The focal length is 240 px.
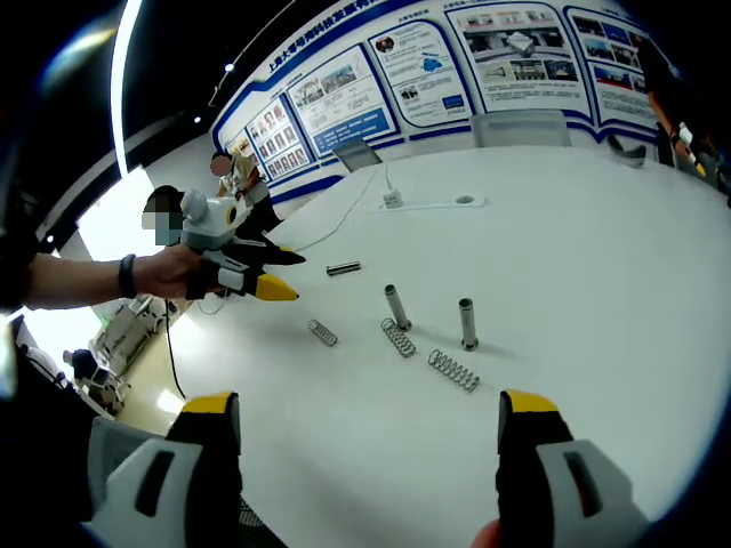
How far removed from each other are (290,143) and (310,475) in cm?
335.0

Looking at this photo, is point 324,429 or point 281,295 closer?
point 324,429

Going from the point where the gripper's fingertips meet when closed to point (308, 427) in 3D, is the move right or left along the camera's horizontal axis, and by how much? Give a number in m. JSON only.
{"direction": "left", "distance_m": 0.064}

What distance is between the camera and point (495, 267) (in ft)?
0.906

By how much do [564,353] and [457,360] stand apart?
105 millimetres

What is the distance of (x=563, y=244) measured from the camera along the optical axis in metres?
0.252

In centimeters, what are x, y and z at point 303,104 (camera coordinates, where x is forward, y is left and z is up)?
(215.5, 78.4, 208.0)

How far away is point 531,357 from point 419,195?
0.479 m

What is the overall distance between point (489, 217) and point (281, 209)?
12.443 ft

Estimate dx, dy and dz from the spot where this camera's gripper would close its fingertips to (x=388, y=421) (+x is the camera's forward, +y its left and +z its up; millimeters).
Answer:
(55, -12, -57)

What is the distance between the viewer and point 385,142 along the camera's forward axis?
6.983 feet

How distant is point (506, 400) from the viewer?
0.086 metres

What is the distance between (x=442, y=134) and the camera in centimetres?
179.3

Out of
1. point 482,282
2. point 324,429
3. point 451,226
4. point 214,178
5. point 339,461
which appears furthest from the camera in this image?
point 214,178

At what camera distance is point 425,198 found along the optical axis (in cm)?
53.5

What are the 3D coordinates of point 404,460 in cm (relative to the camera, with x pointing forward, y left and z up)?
(14.8, -2.7, -13.8)

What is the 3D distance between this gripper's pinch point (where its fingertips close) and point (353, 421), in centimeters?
9.3

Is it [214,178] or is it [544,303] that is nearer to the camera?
[544,303]

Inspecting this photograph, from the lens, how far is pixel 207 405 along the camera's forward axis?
0.081 m

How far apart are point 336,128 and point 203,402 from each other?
9.201ft

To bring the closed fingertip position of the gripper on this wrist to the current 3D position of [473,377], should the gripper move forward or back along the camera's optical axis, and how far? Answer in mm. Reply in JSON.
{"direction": "forward", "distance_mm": 52}

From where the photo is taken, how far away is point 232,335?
38.0 centimetres

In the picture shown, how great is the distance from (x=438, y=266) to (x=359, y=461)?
0.257 metres

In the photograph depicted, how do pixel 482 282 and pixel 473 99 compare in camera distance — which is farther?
pixel 473 99

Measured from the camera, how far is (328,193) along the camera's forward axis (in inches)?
37.62

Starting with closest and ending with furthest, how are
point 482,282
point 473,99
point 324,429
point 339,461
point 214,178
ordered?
point 339,461, point 324,429, point 482,282, point 473,99, point 214,178

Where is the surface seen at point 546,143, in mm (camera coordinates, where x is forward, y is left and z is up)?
(640, -700, 555)
